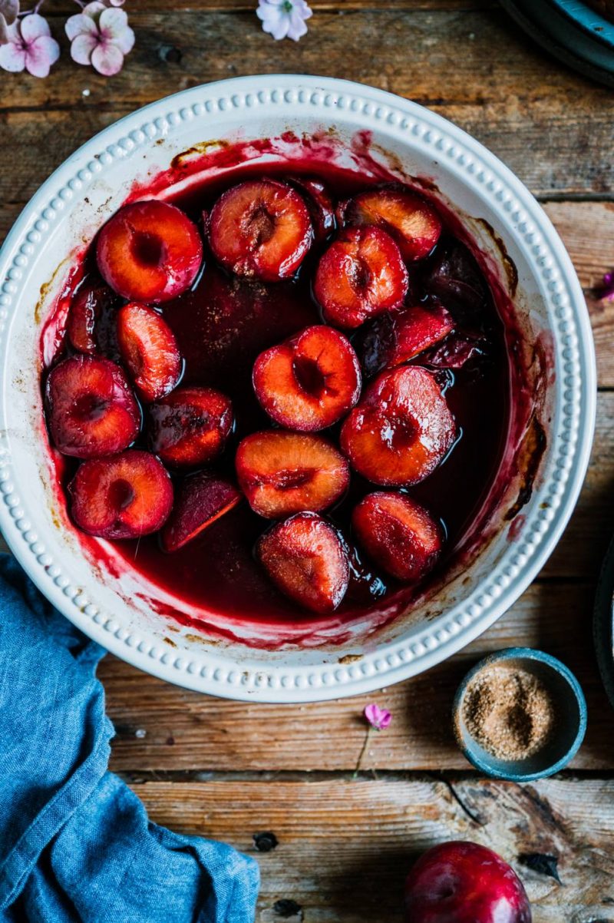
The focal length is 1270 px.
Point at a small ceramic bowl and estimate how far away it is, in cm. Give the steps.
Location: (562, 725)
Opposite edges: (496, 778), (559, 661)
Apparent span = sqrt((559 - 496)^2 + (778 - 661)^2) = 133 px
Real span: about 6.7 cm
Distance = focal length * real span / apparent span = 1270 * 6.7 / 133 = 64.0 cm
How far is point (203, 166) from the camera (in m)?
0.63
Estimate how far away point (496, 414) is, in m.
0.63
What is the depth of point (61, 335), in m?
0.63
